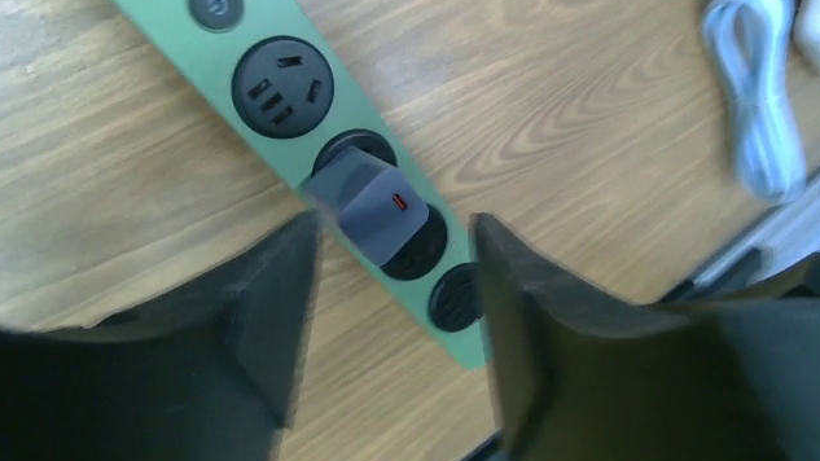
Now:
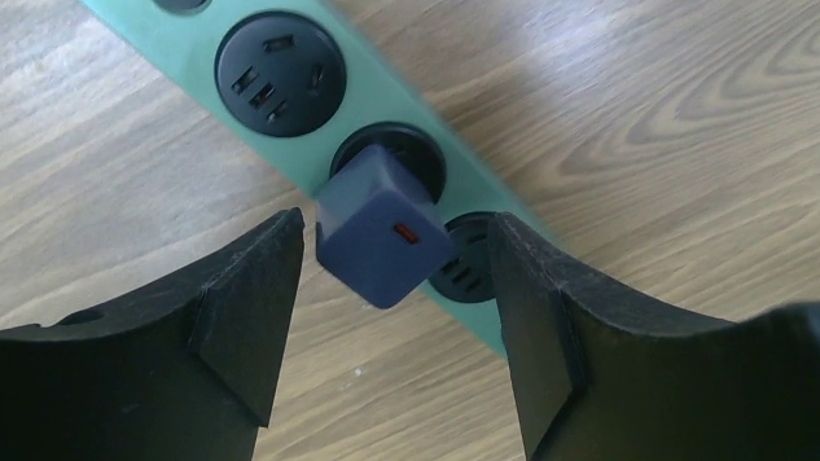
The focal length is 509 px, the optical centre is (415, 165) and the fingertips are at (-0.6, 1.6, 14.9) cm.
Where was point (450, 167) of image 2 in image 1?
[400, 165]
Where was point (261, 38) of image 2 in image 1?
[276, 56]
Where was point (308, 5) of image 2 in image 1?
[311, 35]
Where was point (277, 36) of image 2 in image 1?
[290, 56]
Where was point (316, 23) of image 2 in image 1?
[317, 49]
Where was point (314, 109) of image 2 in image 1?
[308, 116]
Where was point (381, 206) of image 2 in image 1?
[384, 180]
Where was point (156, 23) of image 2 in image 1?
[190, 36]
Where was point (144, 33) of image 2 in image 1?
[177, 43]
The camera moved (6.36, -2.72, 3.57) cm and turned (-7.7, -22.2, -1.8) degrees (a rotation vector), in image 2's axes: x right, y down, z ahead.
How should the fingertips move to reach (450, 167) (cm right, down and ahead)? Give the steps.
Match in image 1: (400, 165)
Lens distortion: small
With the camera's turn undone = (400, 165) rotated by (7.7, 22.2, 1.8) degrees = (608, 96)
Parallax in x = 608 - 450 = 158 px
Pixels from centre = 608 - 415 = 193 px
Depth = (focal length × move right - pixels from centre × move ahead) / parallax = (509 × 6.36 - 193 × 3.57) / 158 = (3237.24 - 689.01) / 158 = 2548.23 / 158 = 16.1 cm
Right of the camera = (x - centre x) × depth / focal length = (450 - 415) × 16.1 / 509 = 1.1 cm
Down from the camera = (y - centre y) × depth / focal length = (167 - 165) × 16.1 / 509 = 0.1 cm
From the fingertips = (right, down, depth) - fingertips = (1.1, 0.1, 16.1) - (-0.6, 1.6, 14.9) = (1.7, -1.5, 1.2) cm
Between the fingers? no
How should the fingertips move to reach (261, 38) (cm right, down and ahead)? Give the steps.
Match in image 1: (276, 56)
Lens distortion: small
With the camera's turn undone = (276, 56) rotated by (7.7, 22.2, 1.8) degrees = (480, -16)
Parallax in x = 480 - 261 = 219 px
Pixels from centre = 480 - 415 = 65 px
Depth = (focal length × move right - pixels from centre × move ahead) / parallax = (509 × 6.36 - 65 × 3.57) / 219 = (3237.24 - 232.05) / 219 = 3005.19 / 219 = 13.7 cm
Right of the camera = (x - centre x) × depth / focal length = (261 - 415) × 13.7 / 509 = -4.1 cm
Down from the camera = (y - centre y) × depth / focal length = (38 - 165) × 13.7 / 509 = -3.4 cm
From the fingertips = (right, down, depth) - fingertips = (-4.1, -3.4, 13.7) - (-0.6, 1.6, 14.9) = (-3.5, -5.0, -1.2) cm
Between the fingers? no
